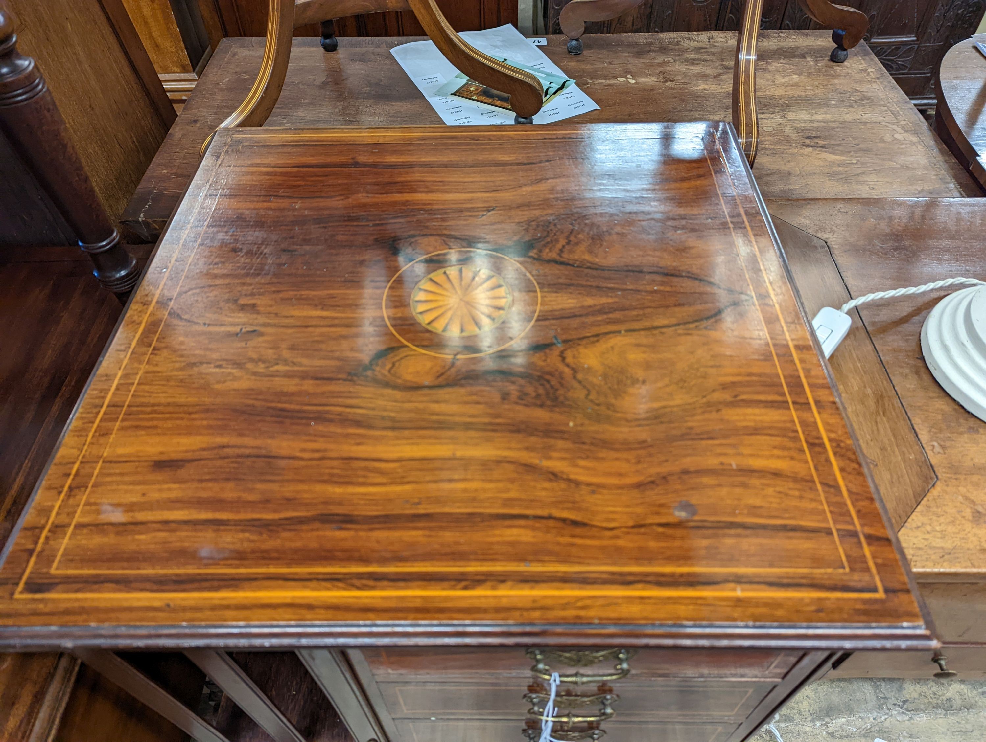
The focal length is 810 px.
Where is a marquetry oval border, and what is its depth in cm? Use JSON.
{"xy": [459, 259], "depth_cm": 73.1}
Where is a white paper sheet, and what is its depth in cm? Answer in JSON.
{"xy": [493, 45], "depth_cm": 132.6}
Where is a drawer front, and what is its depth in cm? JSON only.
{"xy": [520, 662], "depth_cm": 65.8}
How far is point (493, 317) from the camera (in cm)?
69.1
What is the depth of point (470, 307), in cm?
69.8
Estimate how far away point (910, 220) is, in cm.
94.5
